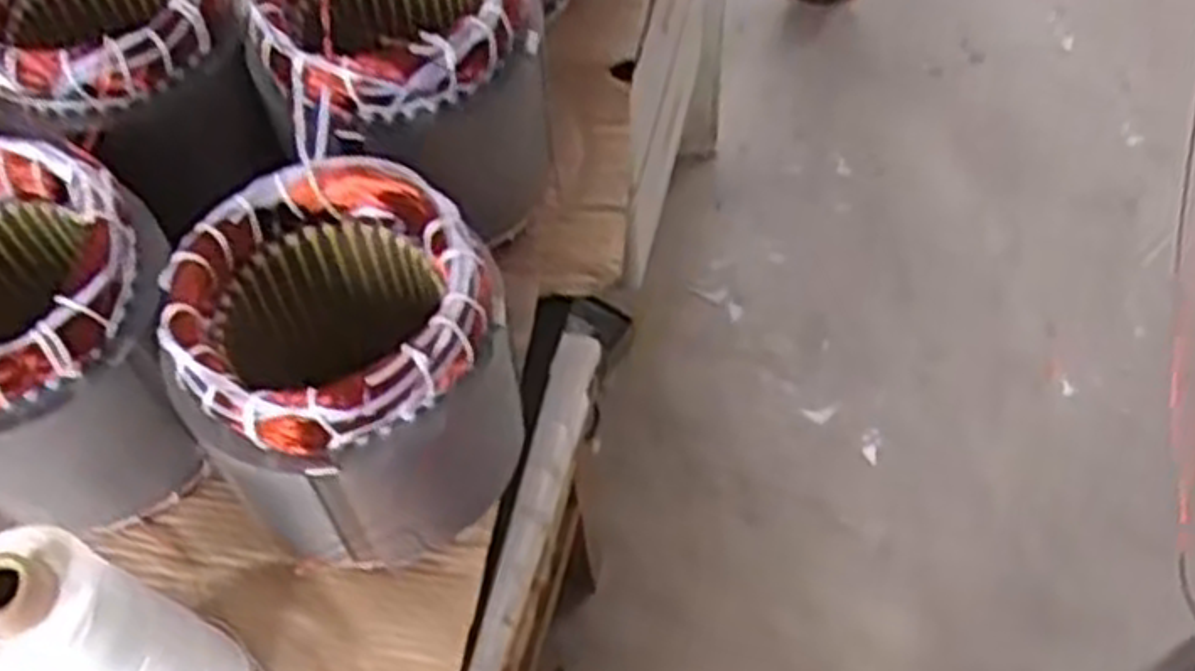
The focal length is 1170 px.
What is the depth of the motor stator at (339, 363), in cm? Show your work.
Edges: (339, 157), (339, 566)
Physical size ≈ 19.7 cm
Apparent size = 566 − 157 = 409 px
Distance from the camera = focal length × physical size ÷ apparent size = 1170 × 19.7 ÷ 409 = 56.4 cm
